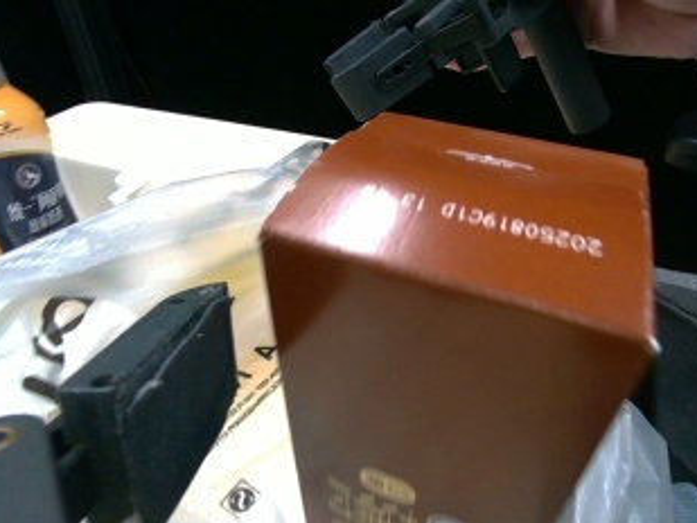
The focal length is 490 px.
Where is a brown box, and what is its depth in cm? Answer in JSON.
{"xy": [456, 237], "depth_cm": 6.7}
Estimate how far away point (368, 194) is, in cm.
7.4
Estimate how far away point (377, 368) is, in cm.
7.6
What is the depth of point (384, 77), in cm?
20.7
